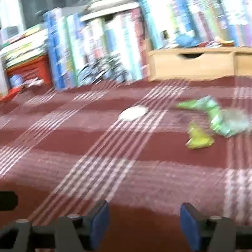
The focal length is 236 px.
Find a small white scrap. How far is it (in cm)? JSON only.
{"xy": [133, 112], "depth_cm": 45.3}
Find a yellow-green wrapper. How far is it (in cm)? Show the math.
Position in the image: (199, 137)
Edges: (188, 134), (210, 146)
Apparent size = √((210 − 188)² + (146 − 134)²) = 25 px
Actual size ≈ 3.6 cm
Depth = focal length × actual size / apparent size = 236 × 3.6 / 25 = 34.0 cm
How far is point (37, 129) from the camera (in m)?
0.465
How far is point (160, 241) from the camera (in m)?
0.197
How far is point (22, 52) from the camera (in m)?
0.757
